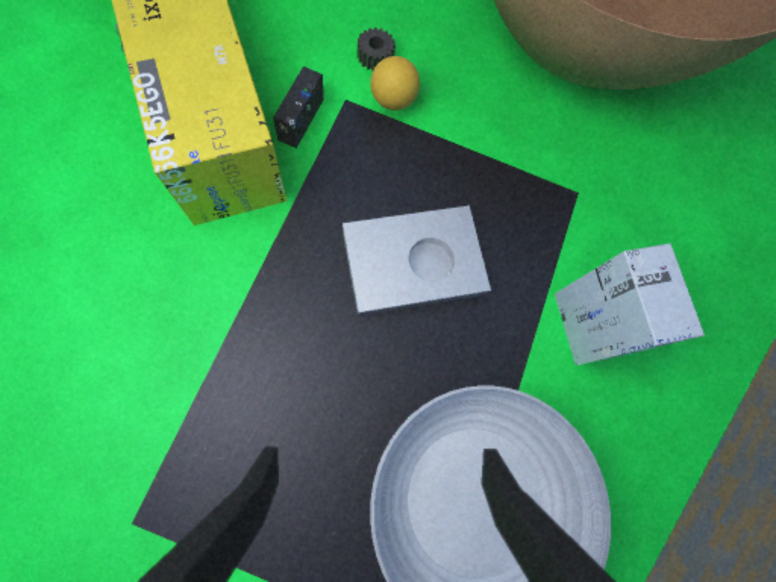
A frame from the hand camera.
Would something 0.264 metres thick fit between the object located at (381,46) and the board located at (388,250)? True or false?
False.
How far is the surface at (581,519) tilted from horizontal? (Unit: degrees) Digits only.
56
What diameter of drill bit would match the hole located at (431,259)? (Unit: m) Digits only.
0.035
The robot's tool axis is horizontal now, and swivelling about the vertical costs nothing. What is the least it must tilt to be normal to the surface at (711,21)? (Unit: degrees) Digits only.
36
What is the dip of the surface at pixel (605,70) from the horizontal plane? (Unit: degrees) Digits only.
67
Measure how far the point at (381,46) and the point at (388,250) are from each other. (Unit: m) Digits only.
0.187
